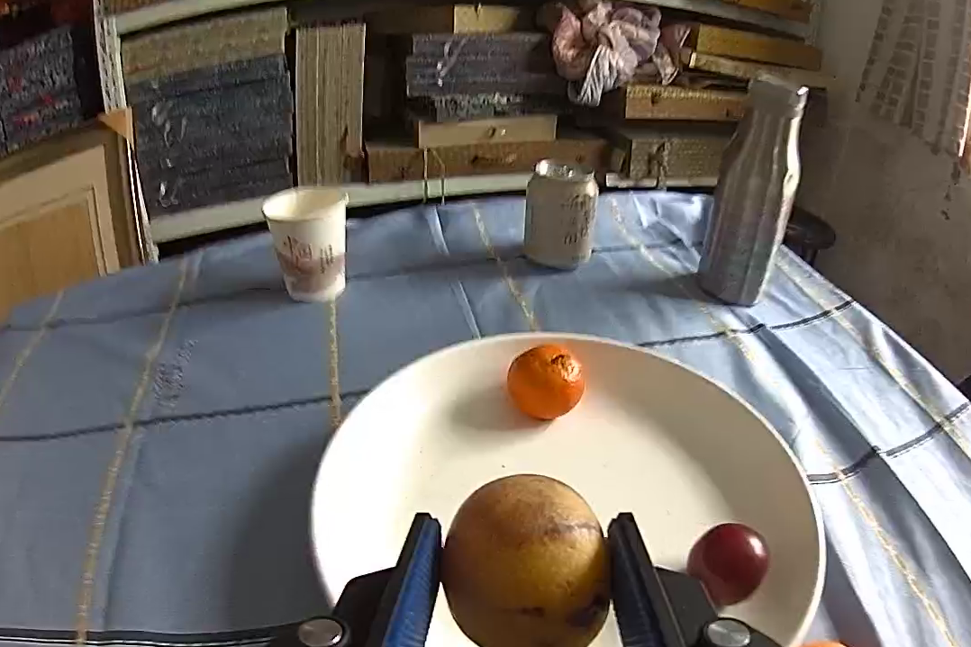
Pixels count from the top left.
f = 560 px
Question: In a frame centered on the metal bottle at pixel 757,180 with image x pointing right, is the x coordinate of the paper cup negative or positive?
Answer: Negative

Question: Asked to hand over the right-hand one of the two as seen in the picture, which would you give, the metal bottle at pixel 757,180 or the paper cup?
Answer: The metal bottle

